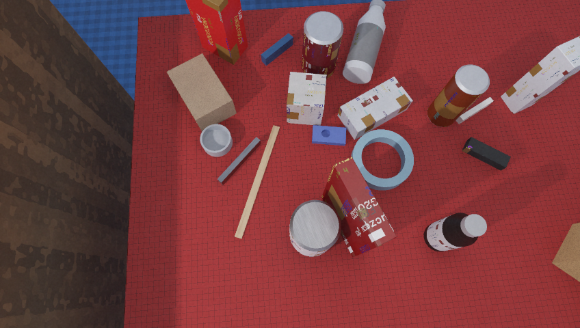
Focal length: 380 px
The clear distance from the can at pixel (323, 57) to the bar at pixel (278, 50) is 1.4 inches.
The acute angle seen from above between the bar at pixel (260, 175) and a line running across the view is 73°.
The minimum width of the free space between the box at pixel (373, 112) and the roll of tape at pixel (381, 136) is 0.2 inches.
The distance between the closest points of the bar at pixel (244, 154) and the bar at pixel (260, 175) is 0.4 inches.
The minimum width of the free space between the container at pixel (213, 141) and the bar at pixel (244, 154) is 1.0 inches.
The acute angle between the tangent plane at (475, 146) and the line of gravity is 89°.
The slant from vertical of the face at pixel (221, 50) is 0°.
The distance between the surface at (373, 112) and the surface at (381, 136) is 1.8 inches.
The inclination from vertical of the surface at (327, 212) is 90°.
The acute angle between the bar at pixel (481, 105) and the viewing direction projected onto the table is 57°.
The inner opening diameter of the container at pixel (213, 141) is 1.9 inches.
